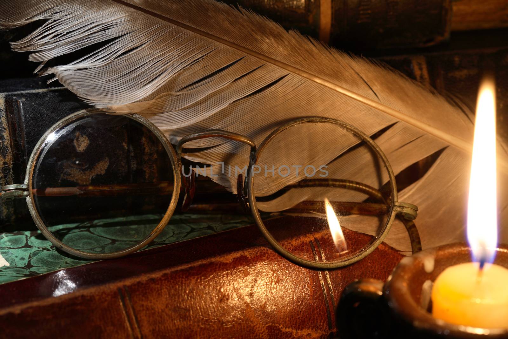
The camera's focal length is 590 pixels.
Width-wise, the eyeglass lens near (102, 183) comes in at 4.0 centimeters.
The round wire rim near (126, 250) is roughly 4.1 centimeters across.
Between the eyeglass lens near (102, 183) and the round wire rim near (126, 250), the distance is 2.6 centimeters.
